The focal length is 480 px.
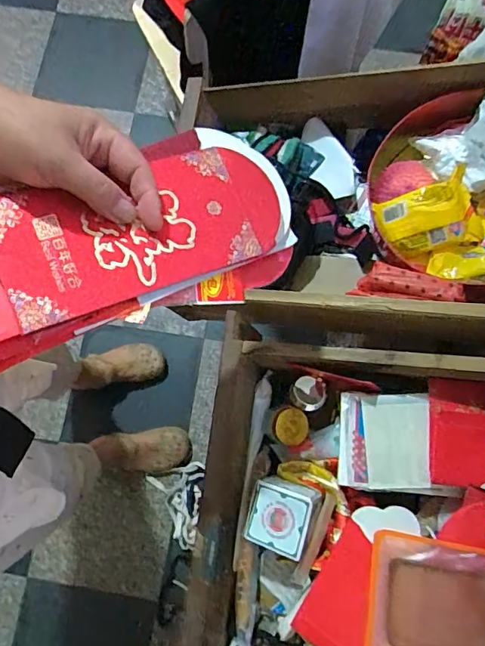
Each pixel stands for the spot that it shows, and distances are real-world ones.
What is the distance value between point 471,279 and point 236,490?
320mm

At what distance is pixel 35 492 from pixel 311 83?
0.52 m

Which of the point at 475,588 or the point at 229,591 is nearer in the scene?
the point at 475,588

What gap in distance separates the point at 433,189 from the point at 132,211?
1.071 feet

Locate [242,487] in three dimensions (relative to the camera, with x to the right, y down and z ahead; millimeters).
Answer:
(0, 174, 506)

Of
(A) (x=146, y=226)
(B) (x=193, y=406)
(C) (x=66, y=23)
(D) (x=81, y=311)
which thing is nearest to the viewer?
(D) (x=81, y=311)

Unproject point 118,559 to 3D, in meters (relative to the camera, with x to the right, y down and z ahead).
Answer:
(-0.285, 0.542, 1.098)

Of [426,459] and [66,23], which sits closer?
[426,459]

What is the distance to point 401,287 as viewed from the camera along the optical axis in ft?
1.58

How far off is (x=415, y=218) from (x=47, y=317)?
37.8 cm

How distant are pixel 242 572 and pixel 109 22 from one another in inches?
60.97

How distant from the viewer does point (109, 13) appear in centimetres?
143.7

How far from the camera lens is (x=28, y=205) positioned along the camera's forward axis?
0.999 feet

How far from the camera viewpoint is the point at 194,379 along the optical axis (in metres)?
1.22

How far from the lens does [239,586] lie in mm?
486

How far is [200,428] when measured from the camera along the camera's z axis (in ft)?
3.83

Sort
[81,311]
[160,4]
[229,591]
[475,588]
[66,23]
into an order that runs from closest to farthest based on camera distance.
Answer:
[81,311] → [475,588] → [229,591] → [160,4] → [66,23]

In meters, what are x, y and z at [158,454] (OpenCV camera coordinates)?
(-0.192, 0.299, 1.093)

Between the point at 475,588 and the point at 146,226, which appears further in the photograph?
the point at 475,588

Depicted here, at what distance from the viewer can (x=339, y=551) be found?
0.48 meters

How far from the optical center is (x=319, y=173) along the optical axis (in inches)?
23.67

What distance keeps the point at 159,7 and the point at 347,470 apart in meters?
0.94

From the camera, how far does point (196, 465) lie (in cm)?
113.2
